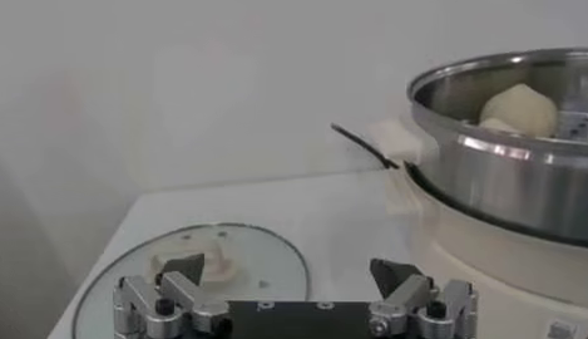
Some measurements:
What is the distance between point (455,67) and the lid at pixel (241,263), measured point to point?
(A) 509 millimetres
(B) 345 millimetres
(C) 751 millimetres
B
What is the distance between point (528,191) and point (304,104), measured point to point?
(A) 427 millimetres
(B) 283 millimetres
A
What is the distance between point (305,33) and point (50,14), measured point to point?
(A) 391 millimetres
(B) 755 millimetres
A
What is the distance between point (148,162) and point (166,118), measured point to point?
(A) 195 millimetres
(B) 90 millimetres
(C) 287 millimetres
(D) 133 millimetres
B
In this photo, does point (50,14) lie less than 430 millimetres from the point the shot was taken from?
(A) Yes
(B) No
B
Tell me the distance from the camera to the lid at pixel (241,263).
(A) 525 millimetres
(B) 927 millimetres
A
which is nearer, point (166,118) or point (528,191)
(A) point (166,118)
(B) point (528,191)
B
